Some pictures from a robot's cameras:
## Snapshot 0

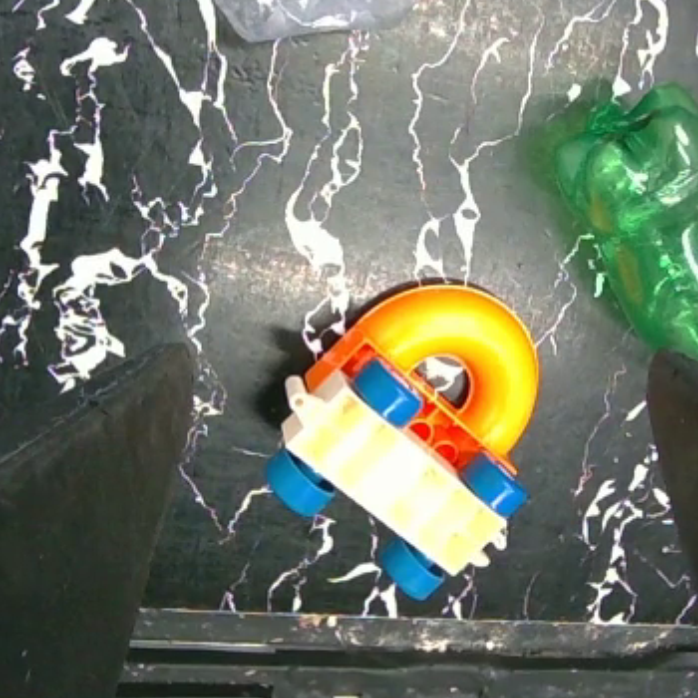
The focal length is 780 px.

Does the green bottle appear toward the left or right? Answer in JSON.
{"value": "right"}

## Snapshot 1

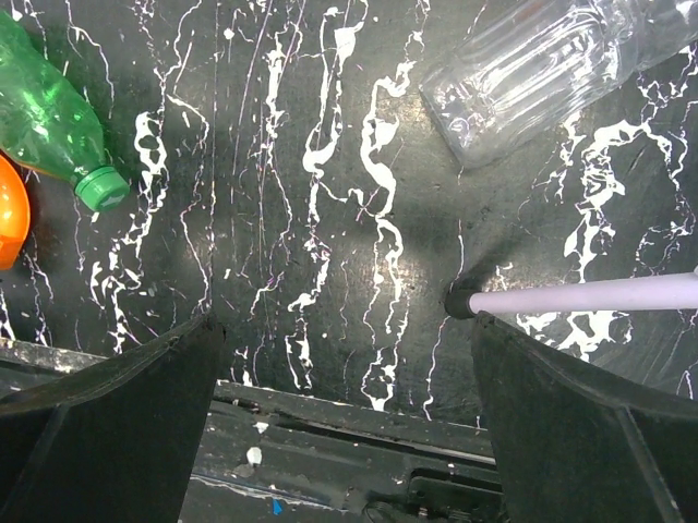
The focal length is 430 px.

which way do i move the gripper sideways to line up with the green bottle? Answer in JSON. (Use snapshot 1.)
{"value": "left"}

